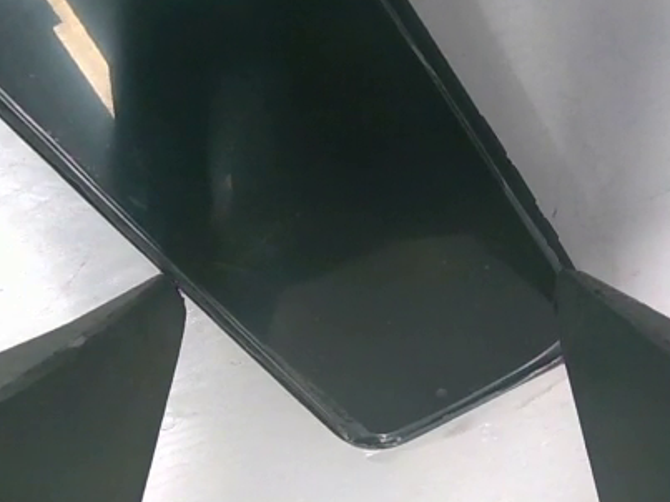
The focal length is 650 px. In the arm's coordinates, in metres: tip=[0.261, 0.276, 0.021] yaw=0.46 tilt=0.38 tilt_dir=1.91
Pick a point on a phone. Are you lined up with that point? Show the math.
Phone: pixel (182, 17)
Spot straight below the gripper: (368, 289)
Gap right in the picture ≈ -0.032 m
Gap up in the picture ≈ 0.063 m
Picture right, in the arm's axes = (cos(yaw), sin(yaw)) = (cos(0.46), sin(0.46)) = (0.896, 0.444)
Picture up, in the arm's axes = (-sin(yaw), cos(yaw)) = (-0.444, 0.896)
Move = gap right · picture right + gap up · picture up = -0.032 · (0.896, 0.444) + 0.063 · (-0.444, 0.896) = (-0.057, 0.042) m
Goal = tip + move = (0.261, 0.276) + (-0.057, 0.042) = (0.204, 0.318) m
Distance to move = √((-0.057)² + 0.042²) = 0.071 m
Lined up (within 0.02 m)? 0.071 ≥ 0.02, so no
